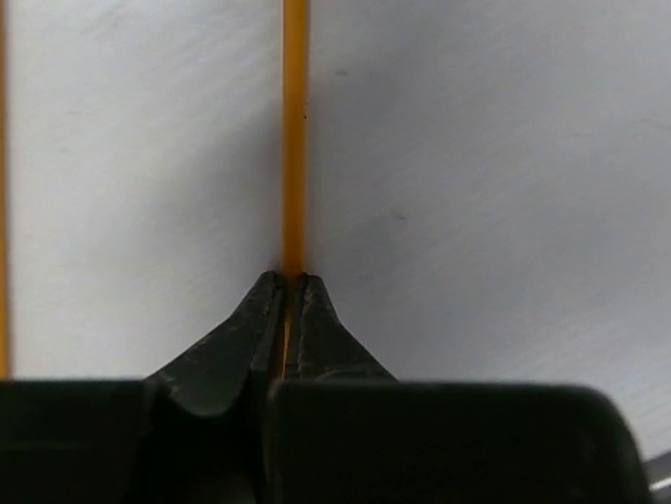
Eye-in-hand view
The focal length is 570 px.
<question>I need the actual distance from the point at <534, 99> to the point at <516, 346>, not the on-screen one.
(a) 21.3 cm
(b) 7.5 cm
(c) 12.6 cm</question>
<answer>b</answer>
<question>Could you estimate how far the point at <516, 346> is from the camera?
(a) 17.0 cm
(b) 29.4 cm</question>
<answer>a</answer>
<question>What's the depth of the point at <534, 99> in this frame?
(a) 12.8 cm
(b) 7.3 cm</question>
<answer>a</answer>
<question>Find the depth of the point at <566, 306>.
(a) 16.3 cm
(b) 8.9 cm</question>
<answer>a</answer>
